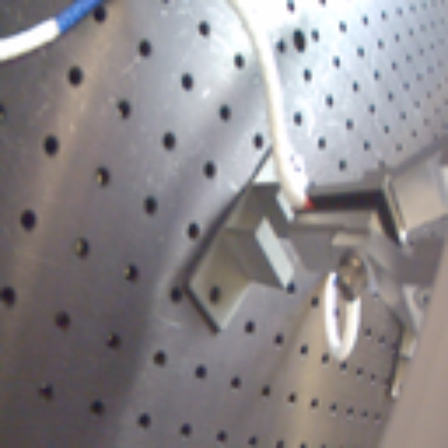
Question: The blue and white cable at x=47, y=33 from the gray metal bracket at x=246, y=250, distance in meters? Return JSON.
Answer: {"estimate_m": 0.118}

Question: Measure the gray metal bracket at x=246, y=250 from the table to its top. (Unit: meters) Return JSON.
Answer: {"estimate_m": 0.029}

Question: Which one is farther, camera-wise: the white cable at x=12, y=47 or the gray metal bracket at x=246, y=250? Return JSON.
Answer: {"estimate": "gray metal bracket"}

